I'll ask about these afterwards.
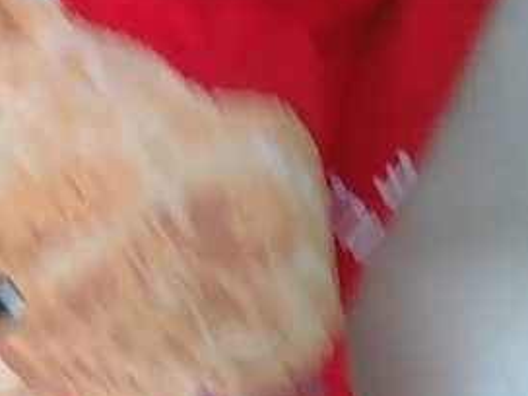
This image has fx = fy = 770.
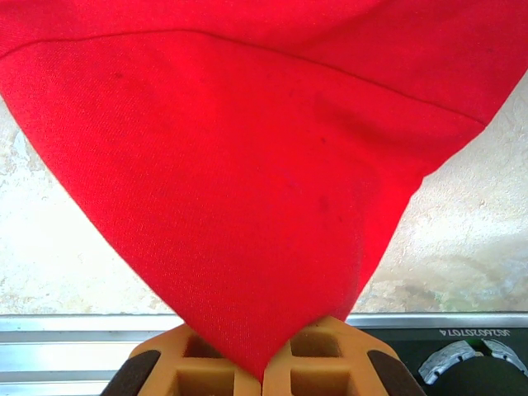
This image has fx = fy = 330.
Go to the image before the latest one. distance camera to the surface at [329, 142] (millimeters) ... 160
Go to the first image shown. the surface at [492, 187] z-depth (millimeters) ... 161
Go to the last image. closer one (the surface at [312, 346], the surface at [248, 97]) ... surface at [312, 346]
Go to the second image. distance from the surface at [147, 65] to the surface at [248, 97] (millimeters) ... 48
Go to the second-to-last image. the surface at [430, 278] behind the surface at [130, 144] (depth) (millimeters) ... 31
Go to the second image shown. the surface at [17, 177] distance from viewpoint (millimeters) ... 174
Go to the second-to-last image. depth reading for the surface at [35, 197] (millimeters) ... 142
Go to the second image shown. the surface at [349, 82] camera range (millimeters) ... 163
